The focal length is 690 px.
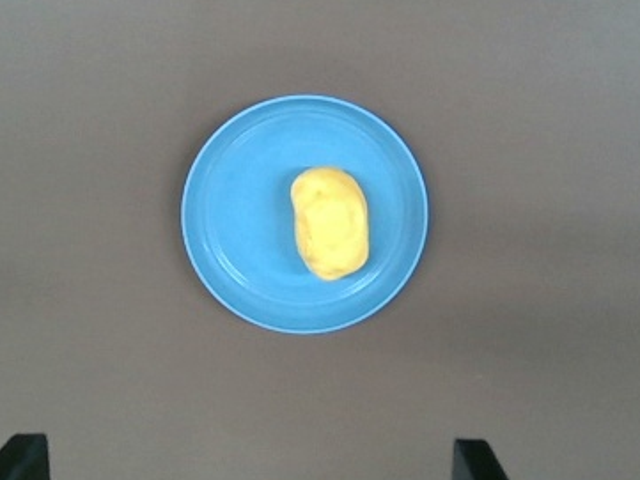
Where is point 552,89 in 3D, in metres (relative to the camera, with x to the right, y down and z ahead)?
(0.189, -0.123, 0.557)

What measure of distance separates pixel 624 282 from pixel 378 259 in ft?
0.713

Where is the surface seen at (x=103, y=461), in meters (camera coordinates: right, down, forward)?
(-0.196, 0.200, 0.626)

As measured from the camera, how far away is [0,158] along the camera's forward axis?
21.82 inches

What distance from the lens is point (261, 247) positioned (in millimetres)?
575

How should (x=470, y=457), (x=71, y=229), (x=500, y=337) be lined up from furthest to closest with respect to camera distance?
1. (x=500, y=337)
2. (x=71, y=229)
3. (x=470, y=457)

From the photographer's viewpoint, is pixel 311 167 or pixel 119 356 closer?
pixel 311 167

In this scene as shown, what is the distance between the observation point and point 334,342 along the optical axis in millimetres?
605

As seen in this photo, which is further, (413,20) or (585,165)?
(585,165)

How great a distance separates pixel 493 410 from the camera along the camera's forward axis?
2.051 ft

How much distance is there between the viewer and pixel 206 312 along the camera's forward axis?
1.950 feet

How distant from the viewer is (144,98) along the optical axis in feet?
1.794

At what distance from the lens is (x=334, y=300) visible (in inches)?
22.97

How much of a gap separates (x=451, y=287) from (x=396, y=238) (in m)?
0.069

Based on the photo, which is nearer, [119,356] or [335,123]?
[335,123]

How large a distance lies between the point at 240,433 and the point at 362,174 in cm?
25.8

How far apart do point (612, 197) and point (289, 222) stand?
27.3cm

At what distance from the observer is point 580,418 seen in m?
0.630

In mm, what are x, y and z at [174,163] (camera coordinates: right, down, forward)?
(-120, -63, 561)

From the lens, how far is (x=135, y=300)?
589 mm

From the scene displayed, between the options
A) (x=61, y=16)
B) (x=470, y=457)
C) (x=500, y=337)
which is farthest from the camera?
(x=500, y=337)

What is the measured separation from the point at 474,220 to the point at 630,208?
133 millimetres

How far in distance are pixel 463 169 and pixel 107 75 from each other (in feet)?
0.987
